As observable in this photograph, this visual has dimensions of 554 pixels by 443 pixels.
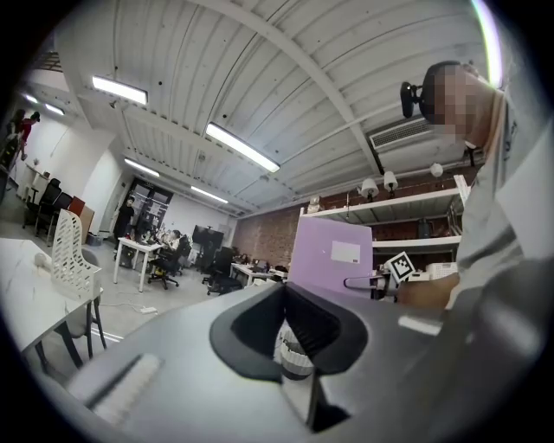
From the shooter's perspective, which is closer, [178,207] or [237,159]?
[237,159]

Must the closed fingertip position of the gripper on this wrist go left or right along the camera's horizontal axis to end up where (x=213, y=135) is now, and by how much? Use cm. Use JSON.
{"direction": "left", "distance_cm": 90.5}

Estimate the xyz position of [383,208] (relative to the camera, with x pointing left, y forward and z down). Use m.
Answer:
(-1.147, 1.222, -0.113)

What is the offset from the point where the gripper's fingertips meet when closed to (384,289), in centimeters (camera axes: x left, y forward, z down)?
(-26.8, 15.2, 13.1)

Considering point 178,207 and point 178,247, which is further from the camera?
point 178,207

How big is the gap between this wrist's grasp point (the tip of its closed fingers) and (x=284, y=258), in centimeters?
288.3

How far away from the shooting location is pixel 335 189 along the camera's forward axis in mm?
2330

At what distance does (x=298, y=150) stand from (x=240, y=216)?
13.387 feet

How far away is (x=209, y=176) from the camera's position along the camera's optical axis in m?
3.318

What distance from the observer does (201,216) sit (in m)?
4.888

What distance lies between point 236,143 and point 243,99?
589 millimetres

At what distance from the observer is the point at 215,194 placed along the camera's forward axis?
12.635 feet

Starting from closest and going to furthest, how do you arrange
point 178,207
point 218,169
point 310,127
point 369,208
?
point 369,208
point 310,127
point 218,169
point 178,207

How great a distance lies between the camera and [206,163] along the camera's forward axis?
273.6cm

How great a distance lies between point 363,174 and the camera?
7.093ft

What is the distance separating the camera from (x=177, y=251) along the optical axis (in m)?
2.291

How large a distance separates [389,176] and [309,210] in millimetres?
1131

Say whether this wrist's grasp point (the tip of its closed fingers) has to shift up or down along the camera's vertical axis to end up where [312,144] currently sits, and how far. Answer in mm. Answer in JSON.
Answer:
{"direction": "up", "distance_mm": 1058}

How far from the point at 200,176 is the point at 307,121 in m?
3.293

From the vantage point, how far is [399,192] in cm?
150.3

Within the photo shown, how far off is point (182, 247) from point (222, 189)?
88.93 inches

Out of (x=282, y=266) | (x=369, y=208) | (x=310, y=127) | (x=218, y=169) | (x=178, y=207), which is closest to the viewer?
(x=369, y=208)

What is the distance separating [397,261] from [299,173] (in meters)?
2.581

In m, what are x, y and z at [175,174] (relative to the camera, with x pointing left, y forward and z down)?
(3.129, 3.199, -1.352)

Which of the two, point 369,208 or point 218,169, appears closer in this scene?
point 369,208

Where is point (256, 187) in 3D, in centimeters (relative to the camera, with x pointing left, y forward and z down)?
(62.6, 350.5, -88.0)

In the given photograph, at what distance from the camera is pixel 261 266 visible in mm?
2934
